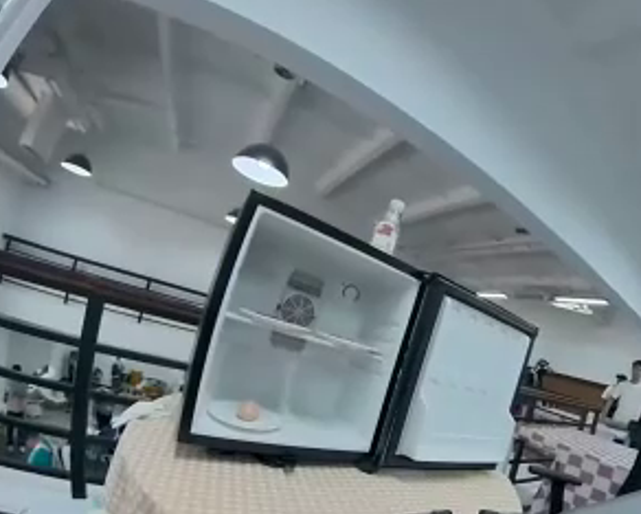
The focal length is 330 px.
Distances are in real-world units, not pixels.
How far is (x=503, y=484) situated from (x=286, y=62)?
197.6 centimetres

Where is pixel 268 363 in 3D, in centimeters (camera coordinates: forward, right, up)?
(84.1, -13.8, -25.7)

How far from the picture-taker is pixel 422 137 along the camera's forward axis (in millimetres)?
1804

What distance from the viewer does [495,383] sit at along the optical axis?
0.742m

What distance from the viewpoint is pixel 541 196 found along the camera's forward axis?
1994mm

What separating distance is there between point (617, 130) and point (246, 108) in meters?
4.080

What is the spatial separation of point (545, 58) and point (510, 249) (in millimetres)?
2984

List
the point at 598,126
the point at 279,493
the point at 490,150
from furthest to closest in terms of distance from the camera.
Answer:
the point at 598,126
the point at 490,150
the point at 279,493

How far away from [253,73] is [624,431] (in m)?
5.826

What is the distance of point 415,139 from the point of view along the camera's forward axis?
6.066 feet

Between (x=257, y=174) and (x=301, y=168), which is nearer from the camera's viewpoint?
(x=257, y=174)

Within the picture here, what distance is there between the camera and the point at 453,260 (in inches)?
210.35

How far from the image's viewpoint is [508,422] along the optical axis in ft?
2.345

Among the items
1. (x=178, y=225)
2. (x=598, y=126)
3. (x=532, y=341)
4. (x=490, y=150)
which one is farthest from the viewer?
(x=178, y=225)

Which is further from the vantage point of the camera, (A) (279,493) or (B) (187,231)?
(B) (187,231)

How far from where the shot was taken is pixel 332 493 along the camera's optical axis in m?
0.550

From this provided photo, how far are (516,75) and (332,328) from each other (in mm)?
2221

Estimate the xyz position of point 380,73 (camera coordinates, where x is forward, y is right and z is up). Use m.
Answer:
(1.672, 0.241, 0.935)

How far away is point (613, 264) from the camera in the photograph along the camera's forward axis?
229.4 centimetres

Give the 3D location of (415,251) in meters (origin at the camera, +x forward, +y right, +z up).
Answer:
(5.820, 1.640, 0.136)

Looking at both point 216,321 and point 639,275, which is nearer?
point 216,321

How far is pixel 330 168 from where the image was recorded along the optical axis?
5.035 m

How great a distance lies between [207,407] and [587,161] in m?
3.076
